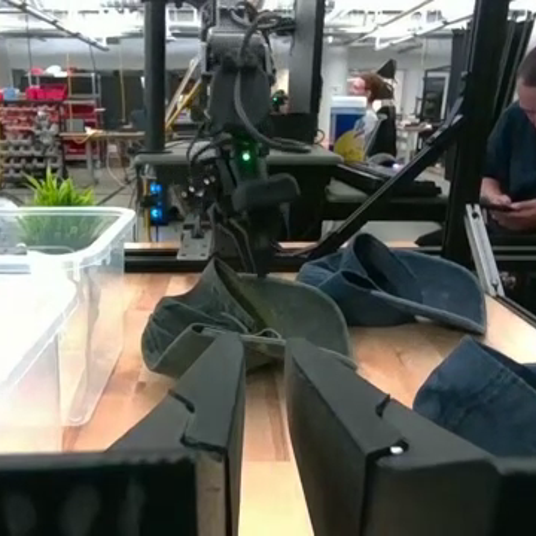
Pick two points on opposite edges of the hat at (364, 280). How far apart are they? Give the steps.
Actual size ≈ 21.9 cm
Endpoints: (298, 276), (478, 287)
Size in pixels = √((478 − 298)² + (287 − 276)²) = 180 px
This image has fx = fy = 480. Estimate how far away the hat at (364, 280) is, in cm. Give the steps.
Depth = focal length × actual size / size in pixels = 480 × 21.9 / 180 = 58.4 cm
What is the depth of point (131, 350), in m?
0.504
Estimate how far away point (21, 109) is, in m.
3.515
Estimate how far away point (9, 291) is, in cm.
33.5
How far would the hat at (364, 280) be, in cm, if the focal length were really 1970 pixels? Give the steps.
Depth = focal length × actual size / size in pixels = 1970 × 21.9 / 180 = 239.7 cm
